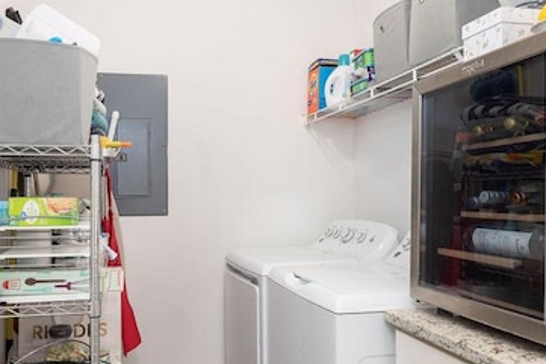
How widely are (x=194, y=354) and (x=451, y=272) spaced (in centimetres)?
211

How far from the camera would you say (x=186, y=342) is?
10.4 ft

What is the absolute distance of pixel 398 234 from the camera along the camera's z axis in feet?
8.24

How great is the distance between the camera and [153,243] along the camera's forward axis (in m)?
3.15

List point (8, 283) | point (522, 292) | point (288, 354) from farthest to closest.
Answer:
point (288, 354), point (8, 283), point (522, 292)

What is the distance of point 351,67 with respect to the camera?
273cm

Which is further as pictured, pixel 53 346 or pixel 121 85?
pixel 121 85

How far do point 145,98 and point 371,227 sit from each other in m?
1.40

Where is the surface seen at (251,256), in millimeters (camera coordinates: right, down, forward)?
(-99, 352, 2738)

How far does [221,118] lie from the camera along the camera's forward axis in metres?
3.27

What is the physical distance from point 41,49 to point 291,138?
1.86m

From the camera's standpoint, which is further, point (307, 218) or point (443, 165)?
point (307, 218)

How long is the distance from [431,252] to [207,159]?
1.96 m

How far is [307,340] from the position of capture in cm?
183

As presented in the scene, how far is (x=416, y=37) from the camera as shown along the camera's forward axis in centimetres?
198

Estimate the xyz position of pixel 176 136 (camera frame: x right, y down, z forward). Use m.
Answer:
(-0.52, -0.24, 3.21)

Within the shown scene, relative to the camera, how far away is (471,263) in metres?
1.32

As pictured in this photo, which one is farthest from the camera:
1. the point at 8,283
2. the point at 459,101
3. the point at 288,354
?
the point at 288,354

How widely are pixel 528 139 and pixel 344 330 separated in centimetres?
73

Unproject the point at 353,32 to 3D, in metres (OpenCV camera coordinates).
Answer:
(0.47, -0.86, 3.45)

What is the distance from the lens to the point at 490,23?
4.66ft

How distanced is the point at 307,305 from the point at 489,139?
831 mm
